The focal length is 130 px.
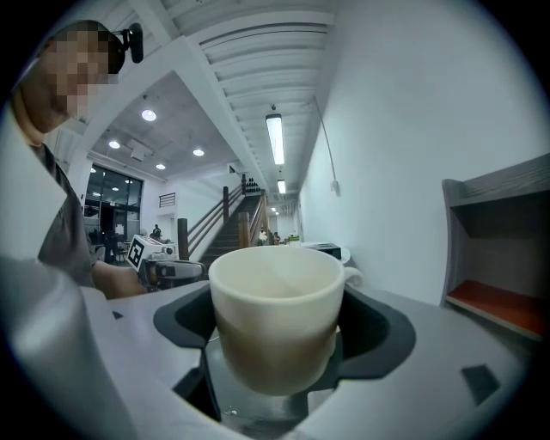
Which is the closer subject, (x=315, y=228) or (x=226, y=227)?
(x=315, y=228)

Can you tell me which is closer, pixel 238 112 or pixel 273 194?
pixel 238 112

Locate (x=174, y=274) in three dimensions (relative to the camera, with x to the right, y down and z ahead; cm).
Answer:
(-21.5, 11.2, 22.0)

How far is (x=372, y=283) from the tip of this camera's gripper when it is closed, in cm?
87.0

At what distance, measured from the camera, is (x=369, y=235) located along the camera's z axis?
705 mm

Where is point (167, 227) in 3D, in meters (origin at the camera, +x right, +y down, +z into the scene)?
(-6.633, 0.353, 6.444)

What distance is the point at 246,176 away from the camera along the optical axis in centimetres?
656.6

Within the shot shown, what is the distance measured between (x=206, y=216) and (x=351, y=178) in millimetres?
3262

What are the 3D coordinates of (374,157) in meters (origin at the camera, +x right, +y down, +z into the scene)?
(0.526, -0.346, 0.563)

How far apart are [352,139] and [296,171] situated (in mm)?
2936

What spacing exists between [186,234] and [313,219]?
2542 mm

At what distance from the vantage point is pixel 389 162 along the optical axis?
0.46m

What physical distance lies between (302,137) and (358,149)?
5.775 feet

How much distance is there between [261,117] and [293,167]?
5.955 feet

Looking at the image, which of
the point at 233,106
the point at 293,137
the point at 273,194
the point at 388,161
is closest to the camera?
the point at 388,161

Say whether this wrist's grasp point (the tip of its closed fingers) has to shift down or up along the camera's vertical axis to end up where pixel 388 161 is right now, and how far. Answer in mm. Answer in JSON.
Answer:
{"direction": "up", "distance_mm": 339}

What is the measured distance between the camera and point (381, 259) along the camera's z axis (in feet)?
1.92

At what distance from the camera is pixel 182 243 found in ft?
7.25

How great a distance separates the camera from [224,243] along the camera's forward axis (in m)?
3.14

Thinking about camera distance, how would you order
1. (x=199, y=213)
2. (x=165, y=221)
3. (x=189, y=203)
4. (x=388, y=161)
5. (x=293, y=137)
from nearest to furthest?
(x=388, y=161) < (x=293, y=137) < (x=189, y=203) < (x=199, y=213) < (x=165, y=221)

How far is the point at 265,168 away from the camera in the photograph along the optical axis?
3228mm

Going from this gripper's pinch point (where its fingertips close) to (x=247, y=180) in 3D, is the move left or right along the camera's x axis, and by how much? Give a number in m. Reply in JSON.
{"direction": "left", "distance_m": 1.514}

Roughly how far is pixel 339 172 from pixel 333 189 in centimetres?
17.6

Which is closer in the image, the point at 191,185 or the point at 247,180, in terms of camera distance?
the point at 191,185

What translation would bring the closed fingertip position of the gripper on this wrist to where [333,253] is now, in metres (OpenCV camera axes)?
(0.340, 0.133, 0.607)

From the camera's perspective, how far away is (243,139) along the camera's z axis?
1904 millimetres

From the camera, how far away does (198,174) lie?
6.49 m
